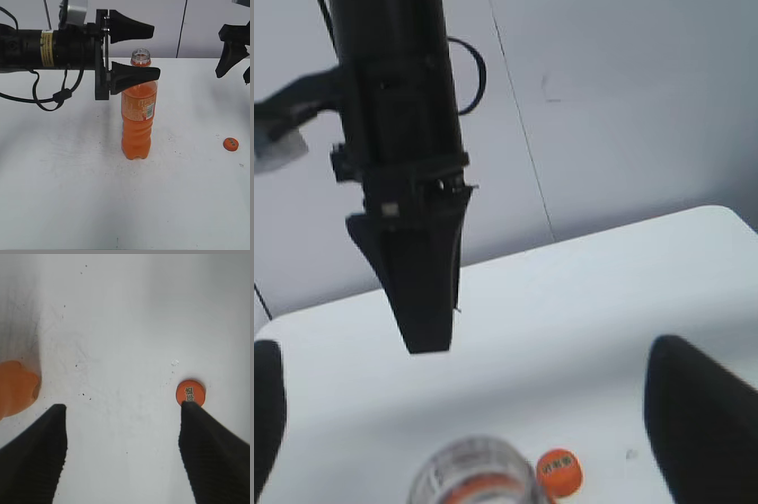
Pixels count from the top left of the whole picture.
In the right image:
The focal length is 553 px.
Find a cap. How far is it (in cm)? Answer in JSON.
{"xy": [556, 471], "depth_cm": 36.3}
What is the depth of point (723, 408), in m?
0.085
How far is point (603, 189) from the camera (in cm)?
66.0
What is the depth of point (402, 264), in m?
0.262
